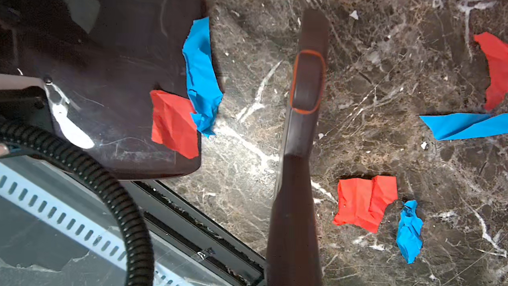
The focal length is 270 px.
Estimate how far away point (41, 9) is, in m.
0.210
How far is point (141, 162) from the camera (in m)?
0.293
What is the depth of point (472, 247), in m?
0.353
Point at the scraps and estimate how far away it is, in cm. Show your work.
Position in the image: (172, 123)
Edges: (173, 94), (175, 151)
Size in the image = √((175 − 173)² + (151 − 94)²) = 57 px
True size ≈ 5.6 cm
Distance = focal length × true size ÷ size in the image = 270 × 5.6 ÷ 57 = 26.5 cm
